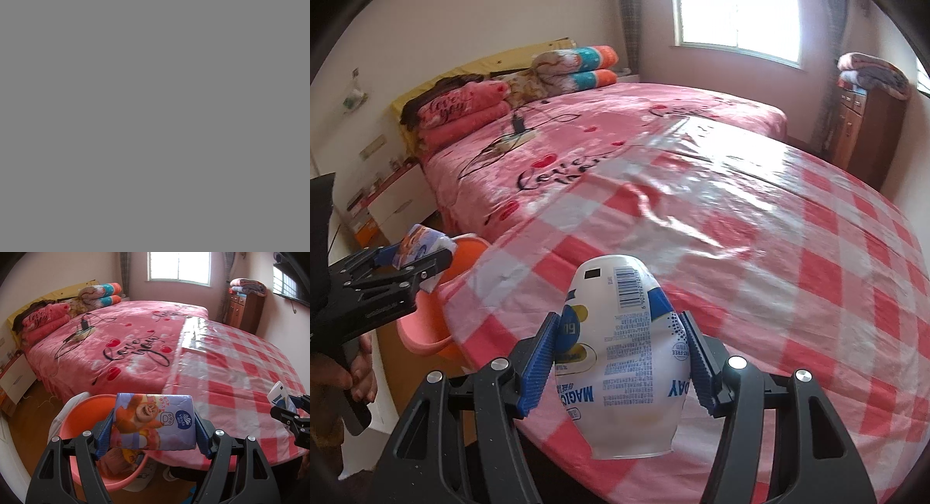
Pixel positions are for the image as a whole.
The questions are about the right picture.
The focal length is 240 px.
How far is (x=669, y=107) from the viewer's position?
0.88 m

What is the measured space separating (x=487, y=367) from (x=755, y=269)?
8.18 inches

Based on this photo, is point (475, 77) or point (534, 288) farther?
point (475, 77)

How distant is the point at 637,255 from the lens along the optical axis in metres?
0.21

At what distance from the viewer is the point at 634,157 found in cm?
33.7

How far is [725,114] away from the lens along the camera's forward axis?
2.645 feet

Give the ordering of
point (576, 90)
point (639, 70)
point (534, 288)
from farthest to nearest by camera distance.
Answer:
point (639, 70) → point (576, 90) → point (534, 288)

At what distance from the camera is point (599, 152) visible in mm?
599

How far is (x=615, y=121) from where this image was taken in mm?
789

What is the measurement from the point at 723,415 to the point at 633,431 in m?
0.04

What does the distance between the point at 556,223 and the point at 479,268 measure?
0.10 metres

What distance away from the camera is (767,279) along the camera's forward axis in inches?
7.12

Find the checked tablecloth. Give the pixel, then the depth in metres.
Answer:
[775, 252], 0.198 metres

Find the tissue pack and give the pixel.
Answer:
[419,242]

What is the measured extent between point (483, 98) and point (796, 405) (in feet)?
5.67

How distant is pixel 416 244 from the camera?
154 mm

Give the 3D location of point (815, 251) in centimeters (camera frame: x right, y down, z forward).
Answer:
(20.6, -0.6, 19.2)

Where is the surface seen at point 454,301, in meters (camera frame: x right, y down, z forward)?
(-0.171, 0.045, 0.196)

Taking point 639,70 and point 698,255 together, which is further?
point 639,70

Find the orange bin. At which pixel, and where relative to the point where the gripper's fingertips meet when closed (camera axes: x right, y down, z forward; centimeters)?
[426, 334], offset (-35.1, 10.2, 17.4)
